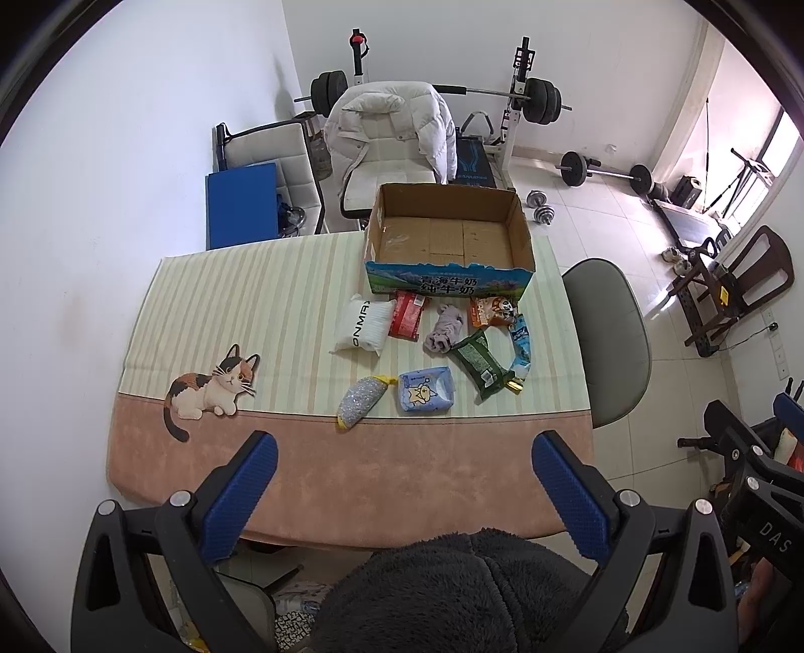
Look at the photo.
- how far apart the blue tissue pack at x=426, y=389 and the green bag at x=482, y=362
Use centimetres. Just the number.
= 11.4
- how far apart the desk at x=150, y=452 and the empty cardboard box at x=446, y=235
Use centimetres. Just the number.
= 91.0
- how far apart the red packet at x=408, y=314 and the silver scrubber at x=358, y=400
Use centimetres. Just the number.
= 19.8
- how far apart the white pack at x=362, y=327 and the purple cloth at x=445, y=329
Use centimetres. Just the number.
= 15.8
